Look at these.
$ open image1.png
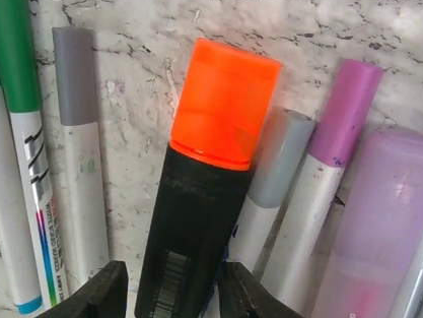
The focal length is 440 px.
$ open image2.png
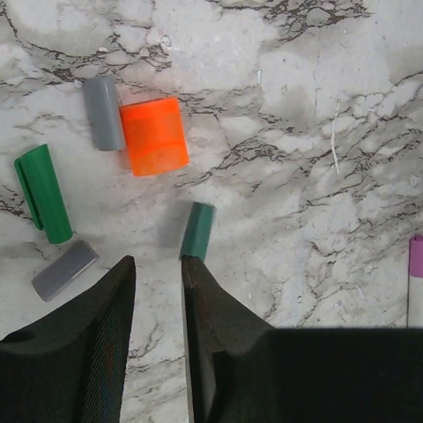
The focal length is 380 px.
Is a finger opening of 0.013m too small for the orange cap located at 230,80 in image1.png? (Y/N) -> Y
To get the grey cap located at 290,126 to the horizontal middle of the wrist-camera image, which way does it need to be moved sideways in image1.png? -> left
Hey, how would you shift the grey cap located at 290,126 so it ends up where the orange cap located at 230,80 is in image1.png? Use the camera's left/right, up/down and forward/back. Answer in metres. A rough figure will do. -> left by 0.02 / up by 0.01 / back by 0.01
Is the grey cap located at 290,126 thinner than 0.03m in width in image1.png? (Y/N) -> Y
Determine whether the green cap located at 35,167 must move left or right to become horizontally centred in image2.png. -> right
